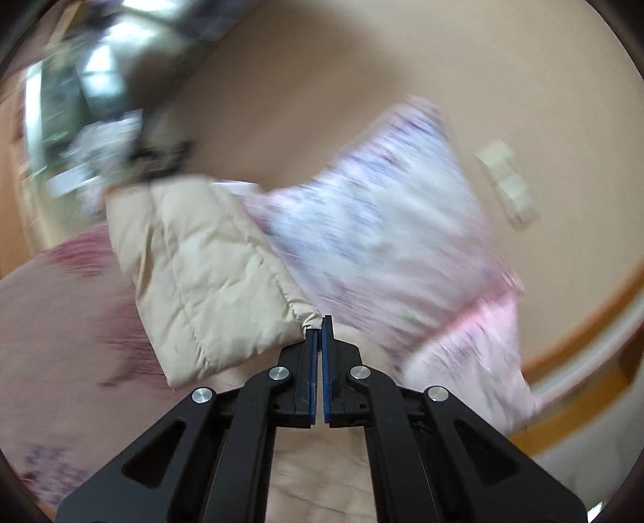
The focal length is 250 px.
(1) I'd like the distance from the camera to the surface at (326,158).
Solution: Around 56.1 cm.
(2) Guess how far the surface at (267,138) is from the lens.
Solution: Somewhere near 58.0 cm.
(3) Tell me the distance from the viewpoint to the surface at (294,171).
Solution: It's roughly 58.9 cm from the lens.
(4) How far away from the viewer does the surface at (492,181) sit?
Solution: That's 44.6 cm.
